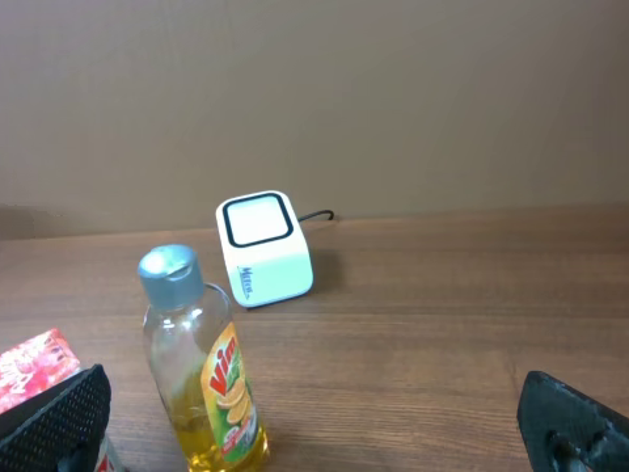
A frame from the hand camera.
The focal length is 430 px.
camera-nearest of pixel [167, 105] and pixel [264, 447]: pixel [264, 447]
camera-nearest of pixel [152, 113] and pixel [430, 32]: pixel [430, 32]
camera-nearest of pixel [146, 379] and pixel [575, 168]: pixel [146, 379]
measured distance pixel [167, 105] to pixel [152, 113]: 0.027 m
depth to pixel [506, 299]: 0.417 m
